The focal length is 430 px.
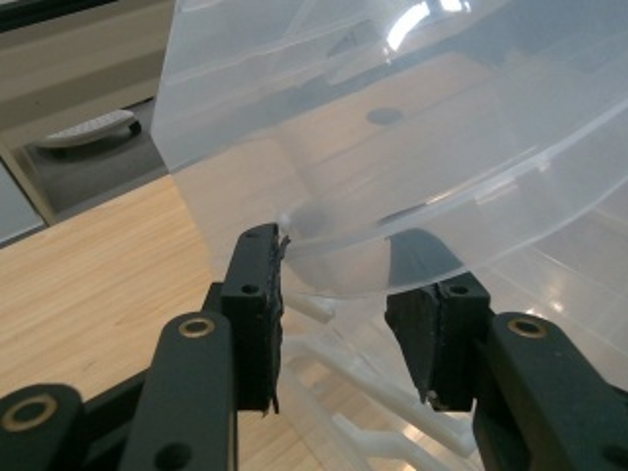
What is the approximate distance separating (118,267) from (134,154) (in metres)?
1.482

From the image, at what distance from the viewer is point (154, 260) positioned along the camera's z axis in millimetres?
395

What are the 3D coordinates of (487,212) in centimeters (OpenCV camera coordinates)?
(3.4, -0.4, 8.4)

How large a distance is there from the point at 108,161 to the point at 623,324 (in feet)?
5.815

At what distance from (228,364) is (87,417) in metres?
0.022

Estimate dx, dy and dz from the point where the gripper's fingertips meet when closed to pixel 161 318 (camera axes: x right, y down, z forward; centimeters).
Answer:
(-12.8, 6.1, 22.9)

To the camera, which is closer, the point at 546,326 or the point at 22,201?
the point at 546,326

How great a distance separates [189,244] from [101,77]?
3.647 ft

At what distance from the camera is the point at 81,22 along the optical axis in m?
1.158

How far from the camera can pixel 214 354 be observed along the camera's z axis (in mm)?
63

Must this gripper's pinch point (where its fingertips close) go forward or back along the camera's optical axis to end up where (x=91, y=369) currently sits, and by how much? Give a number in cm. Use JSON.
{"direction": "forward", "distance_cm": 19.9}

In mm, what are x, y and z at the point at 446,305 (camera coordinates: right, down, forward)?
(24, 12, 78)

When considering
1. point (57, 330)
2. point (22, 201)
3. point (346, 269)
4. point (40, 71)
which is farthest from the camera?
point (22, 201)

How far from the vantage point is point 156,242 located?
414 millimetres

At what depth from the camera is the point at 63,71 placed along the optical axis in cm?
118.7

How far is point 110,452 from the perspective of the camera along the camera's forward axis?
0.196 ft

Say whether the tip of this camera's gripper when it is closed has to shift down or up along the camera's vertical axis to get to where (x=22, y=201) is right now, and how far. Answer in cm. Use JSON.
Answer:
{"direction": "up", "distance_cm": 11.3}

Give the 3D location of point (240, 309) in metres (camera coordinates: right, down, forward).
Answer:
(-0.013, 0.013, 0.075)

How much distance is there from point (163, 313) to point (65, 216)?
133.3cm

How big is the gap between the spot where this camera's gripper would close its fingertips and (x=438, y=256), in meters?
0.035

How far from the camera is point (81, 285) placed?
0.379 meters

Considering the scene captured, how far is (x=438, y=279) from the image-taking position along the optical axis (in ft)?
0.277

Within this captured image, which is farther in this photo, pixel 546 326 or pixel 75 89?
pixel 75 89

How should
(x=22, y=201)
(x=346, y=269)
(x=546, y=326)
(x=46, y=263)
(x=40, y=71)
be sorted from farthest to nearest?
1. (x=22, y=201)
2. (x=40, y=71)
3. (x=46, y=263)
4. (x=346, y=269)
5. (x=546, y=326)

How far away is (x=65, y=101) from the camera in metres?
1.225

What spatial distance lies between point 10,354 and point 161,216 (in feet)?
0.600
